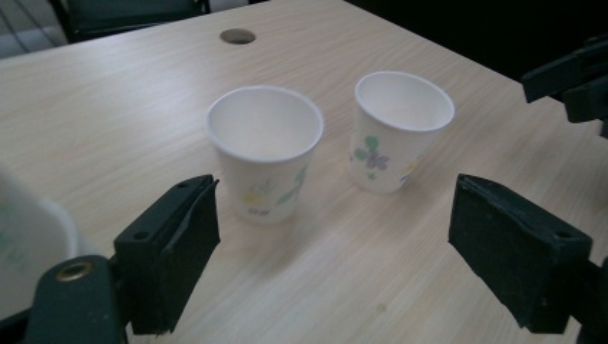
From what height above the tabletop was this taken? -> The camera is at 20 cm.
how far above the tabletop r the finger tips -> I'd estimate 12 cm.
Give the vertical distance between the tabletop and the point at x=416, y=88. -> It's 7 cm up.
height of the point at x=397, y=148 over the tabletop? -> Its height is 6 cm.
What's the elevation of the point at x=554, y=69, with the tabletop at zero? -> It's 10 cm up.
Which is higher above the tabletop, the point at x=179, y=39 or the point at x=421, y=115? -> The point at x=421, y=115 is higher.
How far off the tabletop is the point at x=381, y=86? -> It's 7 cm up.
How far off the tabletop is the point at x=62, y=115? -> It's 0 cm up.
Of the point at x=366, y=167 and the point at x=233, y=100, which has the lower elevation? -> The point at x=366, y=167 is lower.
